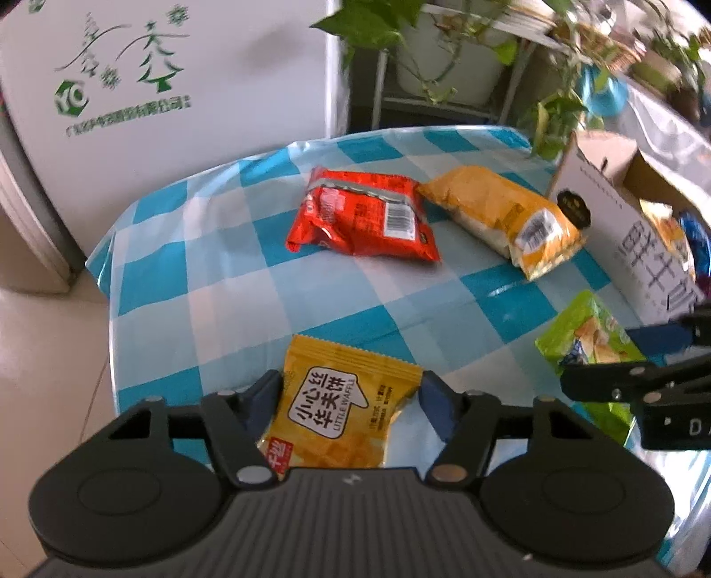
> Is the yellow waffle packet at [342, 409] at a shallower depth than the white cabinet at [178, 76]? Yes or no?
Yes.
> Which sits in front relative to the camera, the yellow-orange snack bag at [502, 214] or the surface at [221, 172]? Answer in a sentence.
Comparing the yellow-orange snack bag at [502, 214] with the surface at [221, 172], the nearer to the camera is the yellow-orange snack bag at [502, 214].
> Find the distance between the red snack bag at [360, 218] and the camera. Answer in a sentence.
The red snack bag at [360, 218] lies at roughly 204 millimeters from the camera.
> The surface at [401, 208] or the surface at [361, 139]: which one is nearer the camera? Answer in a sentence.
Looking at the surface at [401, 208] and the surface at [361, 139], the camera sits closer to the surface at [401, 208].
